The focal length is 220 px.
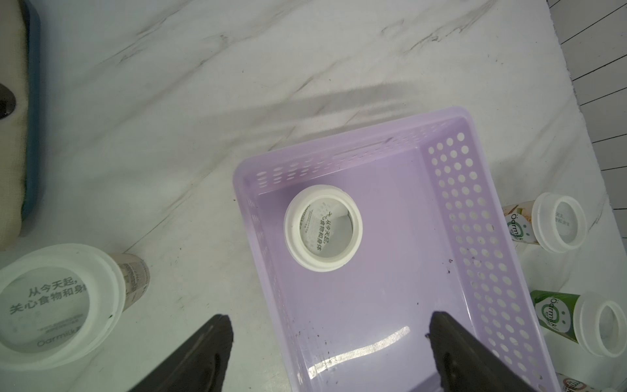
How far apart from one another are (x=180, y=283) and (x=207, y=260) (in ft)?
0.103

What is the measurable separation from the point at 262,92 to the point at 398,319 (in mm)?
310

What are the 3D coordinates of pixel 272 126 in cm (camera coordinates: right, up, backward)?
(-5.9, 7.8, -26.0)

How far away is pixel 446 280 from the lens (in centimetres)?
30.4

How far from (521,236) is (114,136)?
49.3 cm

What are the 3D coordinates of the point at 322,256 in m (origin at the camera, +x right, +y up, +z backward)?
(-0.001, -0.048, -0.189)

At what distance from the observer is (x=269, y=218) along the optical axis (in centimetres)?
24.8

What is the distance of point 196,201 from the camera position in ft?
0.758

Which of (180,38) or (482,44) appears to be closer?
(180,38)

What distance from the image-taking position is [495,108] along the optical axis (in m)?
0.361

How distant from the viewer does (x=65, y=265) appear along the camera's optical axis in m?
0.143

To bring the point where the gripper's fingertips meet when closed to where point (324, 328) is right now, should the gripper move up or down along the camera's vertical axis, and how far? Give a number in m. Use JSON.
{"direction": "down", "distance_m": 0.090}

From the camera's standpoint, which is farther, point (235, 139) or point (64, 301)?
point (235, 139)

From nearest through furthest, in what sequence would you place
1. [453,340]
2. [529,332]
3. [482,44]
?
1. [453,340]
2. [529,332]
3. [482,44]

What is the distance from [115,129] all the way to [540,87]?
0.639 meters

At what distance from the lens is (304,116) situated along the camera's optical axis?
271 millimetres

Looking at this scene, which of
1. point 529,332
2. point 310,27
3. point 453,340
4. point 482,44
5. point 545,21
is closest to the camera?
point 453,340

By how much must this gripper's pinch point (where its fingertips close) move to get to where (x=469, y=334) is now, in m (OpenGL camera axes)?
(0.053, 0.004, 0.016)

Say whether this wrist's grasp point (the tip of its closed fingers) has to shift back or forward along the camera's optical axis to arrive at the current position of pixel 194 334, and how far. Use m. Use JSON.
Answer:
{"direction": "back", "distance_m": 0.018}

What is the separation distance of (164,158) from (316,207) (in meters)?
0.170

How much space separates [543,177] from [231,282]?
511mm

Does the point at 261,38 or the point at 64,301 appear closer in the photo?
the point at 64,301

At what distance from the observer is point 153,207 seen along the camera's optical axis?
0.724ft

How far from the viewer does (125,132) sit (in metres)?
0.220

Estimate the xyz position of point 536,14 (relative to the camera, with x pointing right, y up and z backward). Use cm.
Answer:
(40.2, 32.5, -41.5)

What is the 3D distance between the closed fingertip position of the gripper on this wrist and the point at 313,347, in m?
0.186

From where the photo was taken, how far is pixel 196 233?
228 mm
